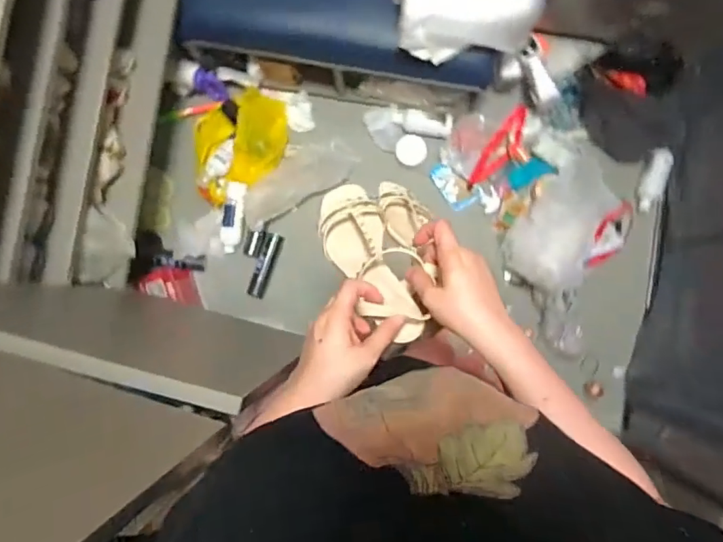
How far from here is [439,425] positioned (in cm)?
34.7

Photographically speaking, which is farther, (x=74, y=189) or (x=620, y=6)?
(x=620, y=6)

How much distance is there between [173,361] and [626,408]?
3.959 ft

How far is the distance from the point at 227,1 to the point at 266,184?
1.533 feet

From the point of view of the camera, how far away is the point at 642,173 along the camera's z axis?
142.0cm

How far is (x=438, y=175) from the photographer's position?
4.836 ft

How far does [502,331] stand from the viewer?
487 millimetres

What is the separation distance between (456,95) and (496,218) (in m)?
0.36

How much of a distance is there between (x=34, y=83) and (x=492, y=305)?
2.754ft

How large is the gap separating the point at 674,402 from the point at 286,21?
4.714 feet

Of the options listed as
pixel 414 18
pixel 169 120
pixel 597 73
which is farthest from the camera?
pixel 169 120

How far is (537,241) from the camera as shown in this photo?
1363 mm

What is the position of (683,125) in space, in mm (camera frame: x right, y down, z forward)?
(823, -372, 1274)

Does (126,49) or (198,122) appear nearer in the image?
(126,49)

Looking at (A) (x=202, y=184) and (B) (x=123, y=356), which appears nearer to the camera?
(B) (x=123, y=356)

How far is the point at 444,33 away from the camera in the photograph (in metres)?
1.18

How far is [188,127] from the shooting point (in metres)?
1.46

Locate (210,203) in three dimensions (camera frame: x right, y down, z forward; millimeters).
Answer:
(-417, -188, 1446)

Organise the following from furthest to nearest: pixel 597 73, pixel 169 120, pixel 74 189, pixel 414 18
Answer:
pixel 169 120 → pixel 597 73 → pixel 414 18 → pixel 74 189

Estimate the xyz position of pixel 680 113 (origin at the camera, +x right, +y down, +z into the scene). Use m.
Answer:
(0.819, -0.404, 1.280)

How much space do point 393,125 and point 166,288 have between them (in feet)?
2.50

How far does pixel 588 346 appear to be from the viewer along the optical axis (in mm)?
1393

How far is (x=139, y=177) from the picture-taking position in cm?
118.5
